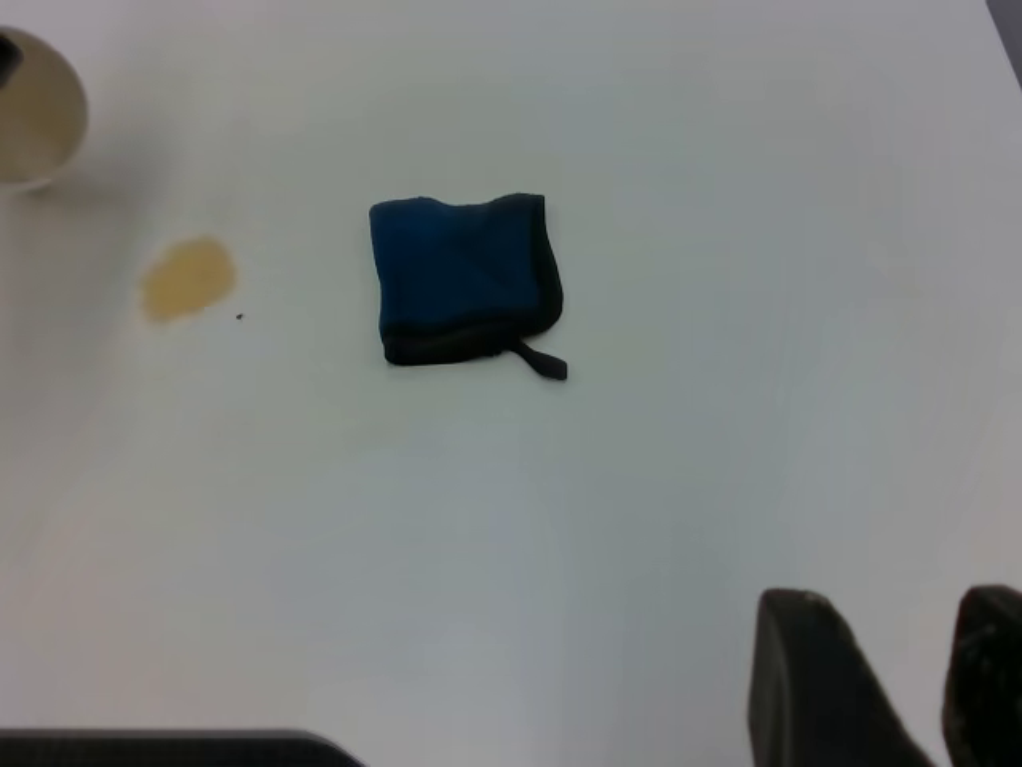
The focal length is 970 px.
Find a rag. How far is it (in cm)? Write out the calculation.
Location: (465, 282)
Endpoints: (380, 296), (560, 284)
Span in the image = sqrt((560 - 380)^2 + (296 - 284)^2) = 180 px
Actual span ≈ 10.6 cm
Distance from the camera = focal length * actual span / span in the image = 970 * 10.6 / 180 = 57.1 cm
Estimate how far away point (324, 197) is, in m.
0.638
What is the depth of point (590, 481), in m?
0.510
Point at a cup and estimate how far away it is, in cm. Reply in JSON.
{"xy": [31, 114], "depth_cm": 56.3}
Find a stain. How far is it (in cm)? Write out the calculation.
Location: (189, 278)
Endpoints: (139, 294), (233, 262)
Span in the image = sqrt((233 - 139)^2 + (294 - 262)^2) = 99 px
Actual span ≈ 5.9 cm
Distance from the camera = focal length * actual span / span in the image = 970 * 5.9 / 99 = 57.8 cm
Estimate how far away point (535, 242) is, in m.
0.589
